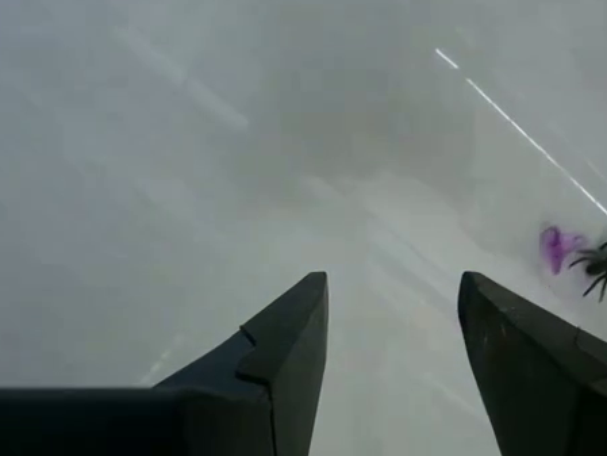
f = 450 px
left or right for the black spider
Right, judging by the image.
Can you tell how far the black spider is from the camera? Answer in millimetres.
Somewhere near 218 millimetres.
